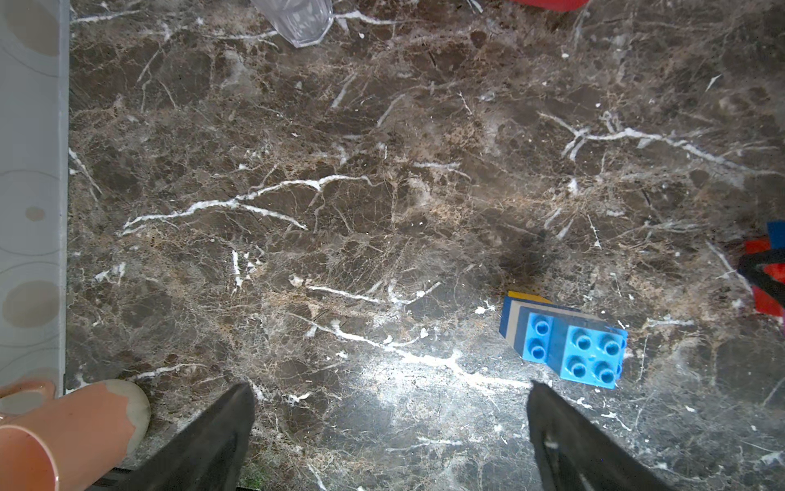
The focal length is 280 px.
Does the end effector need a leftward or rightward shift to align with the peach-coloured cup?
left
how much further does the gripper need to advance to be level with the peach-coloured cup
85mm more.
Gripper-frame vertical error to the peach-coloured cup?
You need 173mm down.
